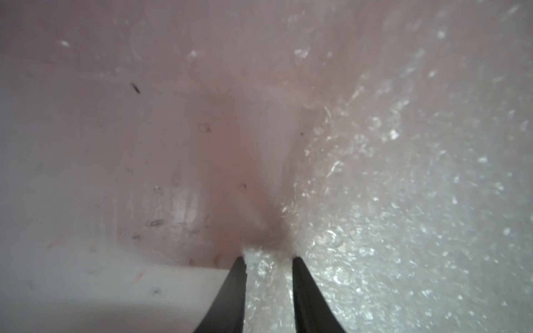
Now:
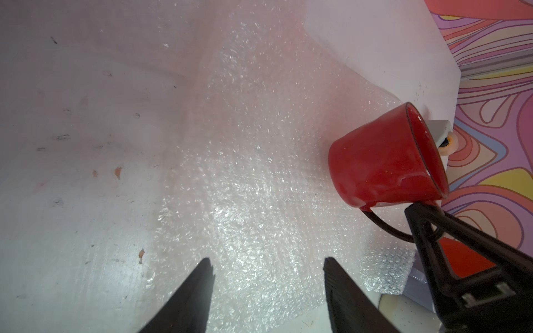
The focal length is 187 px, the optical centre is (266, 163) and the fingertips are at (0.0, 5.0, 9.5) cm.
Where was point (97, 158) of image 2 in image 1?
[194, 245]
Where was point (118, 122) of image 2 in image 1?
[219, 197]
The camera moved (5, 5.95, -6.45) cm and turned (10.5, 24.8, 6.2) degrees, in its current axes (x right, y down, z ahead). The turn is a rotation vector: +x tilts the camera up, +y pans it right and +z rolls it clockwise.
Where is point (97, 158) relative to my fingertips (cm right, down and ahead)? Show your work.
In image 1: (194, 245)
Lens distortion: small
With the camera's turn undone = (194, 245) rotated by (-10.5, -24.8, -6.2) degrees = (70, 348)
Parallax in y = 348 - 158 = 190 px
Pixels from centre = 348 - 163 = 185 px
Depth = (focal length * move down - pixels from centre * move ahead) / parallax = (187 * 5.95 - 185 * (-6.45)) / 190 = (1112.65 - (-1193.25)) / 190 = 2305.9 / 190 = 12.1 cm
Right of the camera = (x - centre x) * depth / focal length = (97 - 266) * 12.1 / 187 = -10.9 cm
Down from the camera = (y - centre y) * depth / focal length = (158 - 163) * 12.1 / 187 = -0.3 cm
From the fingertips = (right, down, depth) - fingertips = (-10.9, -0.3, 12.1) - (0.0, 5.0, 9.5) = (-10.9, -5.3, 2.6) cm
If I closed now, would that point be between the fingertips? no
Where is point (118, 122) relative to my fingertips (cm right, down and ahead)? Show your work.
In image 1: (219, 197)
Lens distortion: small
With the camera's turn undone = (219, 197) rotated by (-10.5, -24.8, -6.2) degrees = (116, 260)
Parallax in y = 260 - 122 = 138 px
Pixels from centre = 260 - 163 = 97 px
Depth = (focal length * move down - pixels from centre * move ahead) / parallax = (187 * 5.95 - 97 * (-6.45)) / 138 = (1112.65 - (-625.65)) / 138 = 1738.3 / 138 = 12.6 cm
Right of the camera ~ -10.0 cm
Down from the camera ~ -2.6 cm
From the fingertips = (right, down, depth) - fingertips = (-10.0, -2.6, 12.6) - (0.0, 5.0, 9.5) = (-10.0, -7.6, 3.1) cm
If I closed now, would that point be between the fingertips? no
